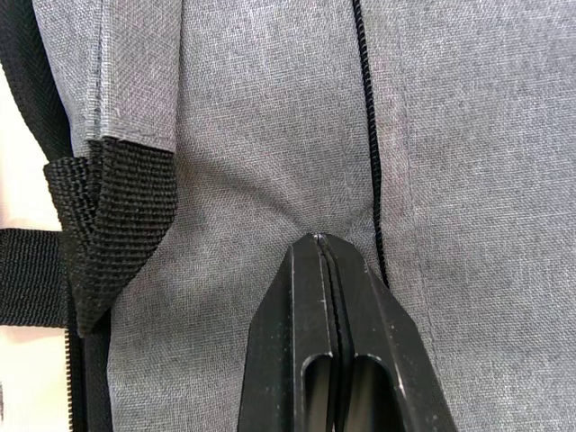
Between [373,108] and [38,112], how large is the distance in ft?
0.292

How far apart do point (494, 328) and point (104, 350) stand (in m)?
0.102

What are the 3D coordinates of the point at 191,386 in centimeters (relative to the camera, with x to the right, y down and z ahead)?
(-2.6, 4.6, 9.4)

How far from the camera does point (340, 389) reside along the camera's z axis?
0.062 metres

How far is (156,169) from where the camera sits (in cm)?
8.5

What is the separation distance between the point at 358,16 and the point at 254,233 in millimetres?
61

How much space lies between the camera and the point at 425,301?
3.60 inches

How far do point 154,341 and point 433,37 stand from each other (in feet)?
0.347

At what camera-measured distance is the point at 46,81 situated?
0.315ft

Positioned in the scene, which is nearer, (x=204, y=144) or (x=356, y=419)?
(x=356, y=419)

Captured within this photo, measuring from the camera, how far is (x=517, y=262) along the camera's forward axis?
0.297 ft

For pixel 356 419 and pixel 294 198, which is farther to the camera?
pixel 294 198

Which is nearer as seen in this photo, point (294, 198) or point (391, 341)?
point (391, 341)

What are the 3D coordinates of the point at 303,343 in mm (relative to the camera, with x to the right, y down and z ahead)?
(3, 22, 60)

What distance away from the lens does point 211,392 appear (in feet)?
0.309

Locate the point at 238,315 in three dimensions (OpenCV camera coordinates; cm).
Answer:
(-1.3, 2.7, 9.6)

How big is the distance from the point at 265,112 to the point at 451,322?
7.3 cm

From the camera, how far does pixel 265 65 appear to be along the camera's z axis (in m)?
0.091

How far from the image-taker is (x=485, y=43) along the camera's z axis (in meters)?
0.086

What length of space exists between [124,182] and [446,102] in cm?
7.9

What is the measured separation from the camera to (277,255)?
0.097m
